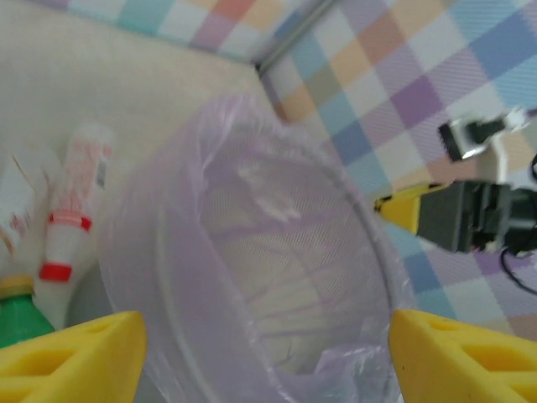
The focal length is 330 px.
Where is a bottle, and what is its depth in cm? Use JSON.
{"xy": [77, 197], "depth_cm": 39.2}
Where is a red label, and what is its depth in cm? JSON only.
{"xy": [73, 218], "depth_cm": 38.2}
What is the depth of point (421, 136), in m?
0.727
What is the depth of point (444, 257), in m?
0.723
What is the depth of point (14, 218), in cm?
32.6
